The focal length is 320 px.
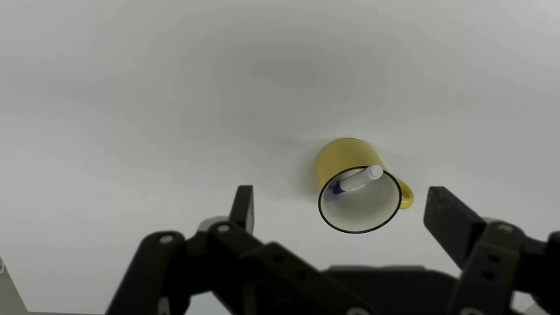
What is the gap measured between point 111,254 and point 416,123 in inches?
19.93

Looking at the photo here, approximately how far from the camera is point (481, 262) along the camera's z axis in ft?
0.297

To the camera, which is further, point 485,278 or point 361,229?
point 361,229

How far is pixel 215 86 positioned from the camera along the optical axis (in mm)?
386

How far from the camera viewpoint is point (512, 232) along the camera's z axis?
11.3cm

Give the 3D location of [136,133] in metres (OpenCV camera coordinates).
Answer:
(-0.187, -0.033, 0.416)

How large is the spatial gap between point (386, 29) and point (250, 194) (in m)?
0.296

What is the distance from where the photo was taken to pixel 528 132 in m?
0.423

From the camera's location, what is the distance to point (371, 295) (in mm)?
86

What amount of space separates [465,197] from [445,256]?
121 mm

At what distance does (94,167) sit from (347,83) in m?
0.355

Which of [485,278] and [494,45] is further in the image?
[494,45]

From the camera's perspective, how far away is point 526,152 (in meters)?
0.438

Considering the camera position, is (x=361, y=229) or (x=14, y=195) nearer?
(x=361, y=229)

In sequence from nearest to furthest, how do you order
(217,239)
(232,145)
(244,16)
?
1. (217,239)
2. (244,16)
3. (232,145)

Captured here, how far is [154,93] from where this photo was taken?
15.33 inches

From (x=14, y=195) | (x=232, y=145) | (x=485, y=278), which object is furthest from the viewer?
(x=14, y=195)

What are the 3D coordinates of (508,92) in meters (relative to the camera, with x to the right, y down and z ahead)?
(0.279, -0.082, 0.395)

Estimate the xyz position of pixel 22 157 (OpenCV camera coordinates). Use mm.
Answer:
(-347, -2, 432)

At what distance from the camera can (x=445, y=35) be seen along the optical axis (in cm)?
36.0

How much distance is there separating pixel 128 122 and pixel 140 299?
0.371m

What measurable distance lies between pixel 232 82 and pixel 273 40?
0.069m

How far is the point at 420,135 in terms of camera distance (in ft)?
1.385
